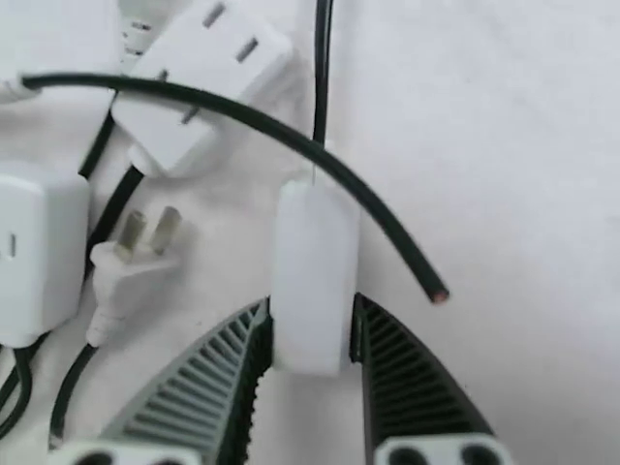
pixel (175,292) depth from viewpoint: 142 mm
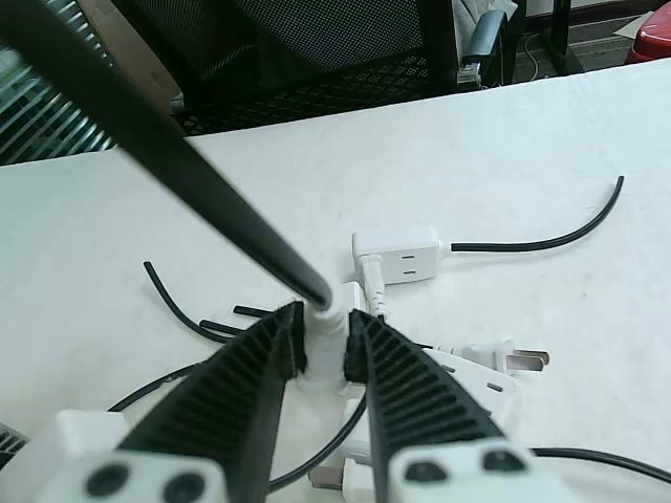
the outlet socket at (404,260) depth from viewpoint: 272 mm
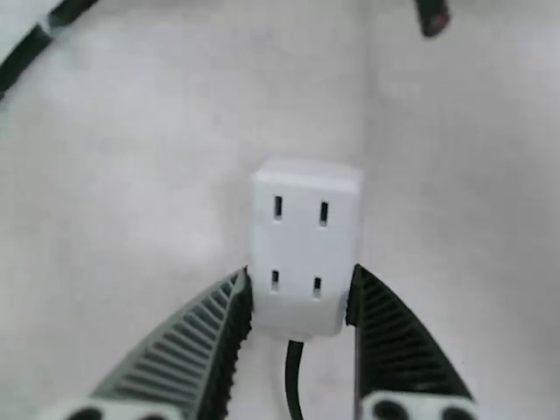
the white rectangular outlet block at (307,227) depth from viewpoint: 105 mm
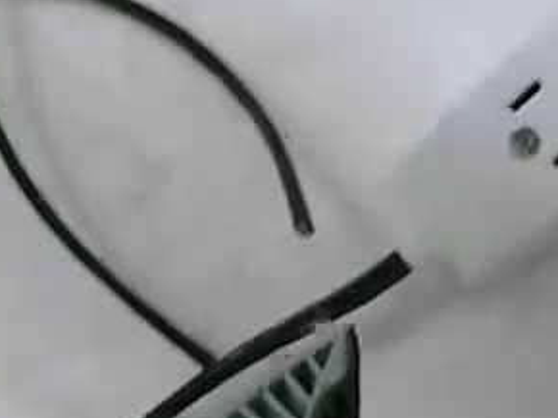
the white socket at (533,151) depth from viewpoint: 146 mm
